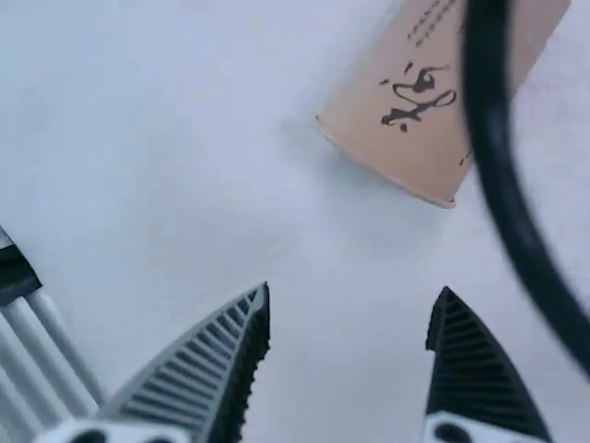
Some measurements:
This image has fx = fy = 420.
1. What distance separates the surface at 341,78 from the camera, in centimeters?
about 22.4 centimeters
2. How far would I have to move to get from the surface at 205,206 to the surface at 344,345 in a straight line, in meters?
about 0.130 meters
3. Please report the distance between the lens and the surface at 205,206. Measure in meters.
about 0.282 meters
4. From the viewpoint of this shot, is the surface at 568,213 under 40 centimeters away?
yes
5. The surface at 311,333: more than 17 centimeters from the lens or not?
yes
